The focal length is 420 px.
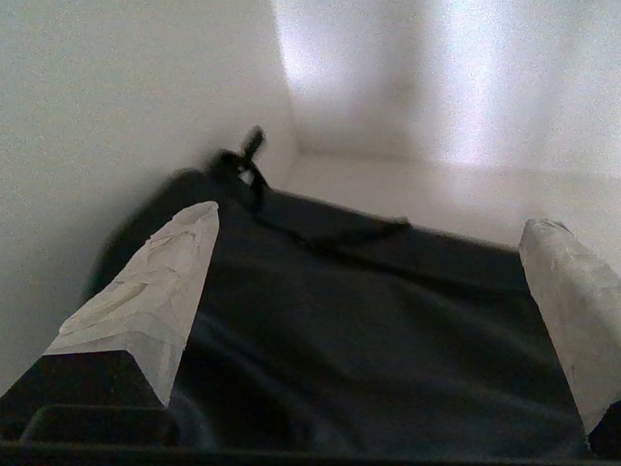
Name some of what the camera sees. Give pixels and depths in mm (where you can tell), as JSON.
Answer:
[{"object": "side wall", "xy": [78, 116], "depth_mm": 226}, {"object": "pale shelf", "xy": [596, 193]}]

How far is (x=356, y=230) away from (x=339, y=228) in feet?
0.045

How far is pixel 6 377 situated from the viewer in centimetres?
19.1

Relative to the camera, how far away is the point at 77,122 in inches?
8.91

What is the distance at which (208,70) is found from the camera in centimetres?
34.8

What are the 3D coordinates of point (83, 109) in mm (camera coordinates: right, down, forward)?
(-120, -66, 228)

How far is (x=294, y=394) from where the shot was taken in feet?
0.724

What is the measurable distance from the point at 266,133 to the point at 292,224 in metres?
0.178

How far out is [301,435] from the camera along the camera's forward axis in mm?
212

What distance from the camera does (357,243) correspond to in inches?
12.82

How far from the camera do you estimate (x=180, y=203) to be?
0.892 feet

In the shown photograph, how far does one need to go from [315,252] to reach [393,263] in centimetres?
6.0

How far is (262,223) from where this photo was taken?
332 mm

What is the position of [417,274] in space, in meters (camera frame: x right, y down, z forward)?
(0.081, 0.031, 0.314)
